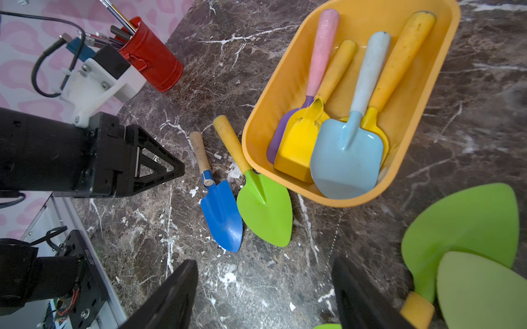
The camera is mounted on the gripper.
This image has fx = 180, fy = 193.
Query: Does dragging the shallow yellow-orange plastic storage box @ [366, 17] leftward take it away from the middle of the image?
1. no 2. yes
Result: 1
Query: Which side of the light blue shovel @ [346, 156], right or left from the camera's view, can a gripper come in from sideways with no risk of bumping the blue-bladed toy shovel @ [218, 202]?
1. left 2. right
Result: 2
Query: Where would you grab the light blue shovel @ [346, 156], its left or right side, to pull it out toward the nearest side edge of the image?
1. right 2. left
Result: 1
